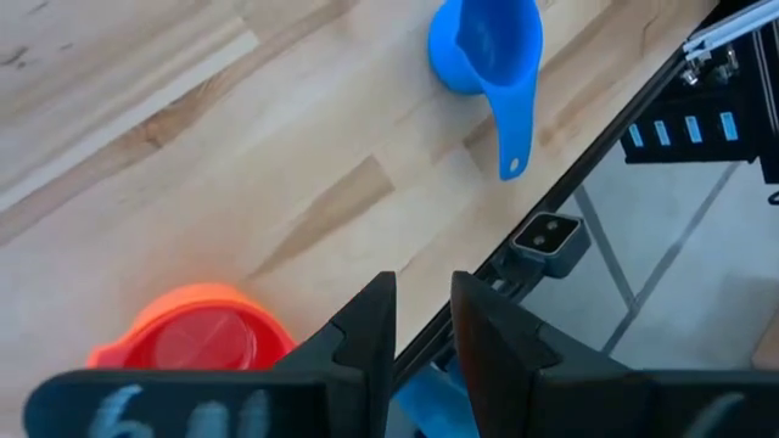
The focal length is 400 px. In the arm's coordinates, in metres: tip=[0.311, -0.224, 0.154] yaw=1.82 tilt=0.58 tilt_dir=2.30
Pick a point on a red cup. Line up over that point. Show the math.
Red cup: pixel (195, 343)
Where the gripper would land: (279, 234)
Offset right in the picture ≈ -0.052 m
Offset up in the picture ≈ -0.059 m
Picture right, in the arm's axes = (cos(yaw), sin(yaw)) = (cos(1.82), sin(1.82)) = (-0.247, 0.969)
Picture up, in the arm's axes = (-sin(yaw), cos(yaw)) = (-0.969, -0.247)
Move = offset right · picture right + offset up · picture up = -0.052 · (-0.247, 0.969) + (-0.059) · (-0.969, -0.247) = (0.070, -0.036) m
New position = tip + move = (0.311, -0.224) + (0.070, -0.036) = (0.381, -0.260) m
Length of the move = √(0.070² + (-0.036)²) = 0.079 m
Lined up before moving (within 0.02 m)? 0.079 ≥ 0.02, so no
